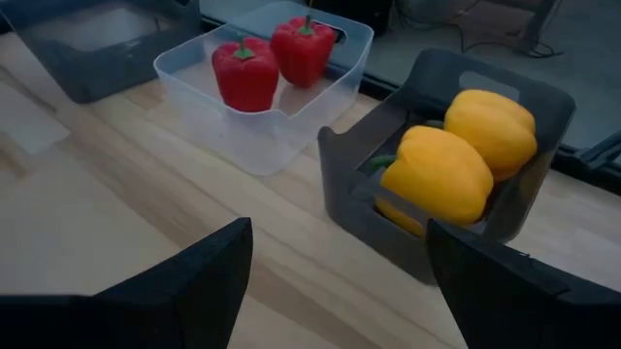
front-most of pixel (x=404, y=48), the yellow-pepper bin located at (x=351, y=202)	The yellow-pepper bin located at (x=351, y=202).
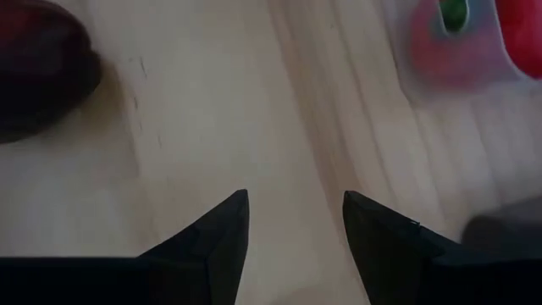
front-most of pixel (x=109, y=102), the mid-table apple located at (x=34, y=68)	The mid-table apple located at (x=34, y=68).
